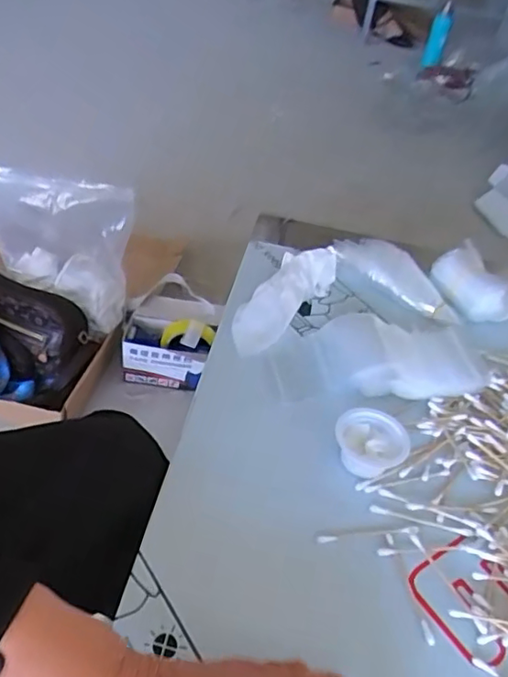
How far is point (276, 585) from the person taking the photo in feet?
1.275

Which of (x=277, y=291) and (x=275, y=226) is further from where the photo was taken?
(x=275, y=226)

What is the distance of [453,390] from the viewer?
1.605 feet

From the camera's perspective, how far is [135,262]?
136.9 centimetres

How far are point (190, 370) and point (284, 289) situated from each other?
0.539 metres

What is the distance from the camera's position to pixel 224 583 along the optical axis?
0.391 m

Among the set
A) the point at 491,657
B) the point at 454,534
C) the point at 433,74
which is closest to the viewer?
the point at 491,657

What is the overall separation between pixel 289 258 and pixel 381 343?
0.123 m

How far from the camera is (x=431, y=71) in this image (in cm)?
243.3

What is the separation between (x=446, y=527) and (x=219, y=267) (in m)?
1.182

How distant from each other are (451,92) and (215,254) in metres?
1.302

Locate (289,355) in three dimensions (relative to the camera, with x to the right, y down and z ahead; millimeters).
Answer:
(32, 16, 523)

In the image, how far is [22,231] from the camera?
1.000m

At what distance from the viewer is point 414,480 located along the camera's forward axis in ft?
1.425

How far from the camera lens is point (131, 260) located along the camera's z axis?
53.88 inches

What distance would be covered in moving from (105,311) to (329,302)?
56.8 centimetres

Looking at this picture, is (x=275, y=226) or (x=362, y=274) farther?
(x=275, y=226)

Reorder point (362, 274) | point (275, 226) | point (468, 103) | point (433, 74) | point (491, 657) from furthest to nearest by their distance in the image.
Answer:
point (433, 74) → point (468, 103) → point (275, 226) → point (362, 274) → point (491, 657)

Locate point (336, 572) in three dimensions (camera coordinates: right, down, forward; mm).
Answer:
(56, 157, 390)

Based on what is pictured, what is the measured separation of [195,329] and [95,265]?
20.4 cm

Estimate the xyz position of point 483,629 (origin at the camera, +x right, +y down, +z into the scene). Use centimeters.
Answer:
(14.1, 17.9, 35.7)

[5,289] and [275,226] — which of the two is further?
[5,289]

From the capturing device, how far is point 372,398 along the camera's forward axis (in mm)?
487
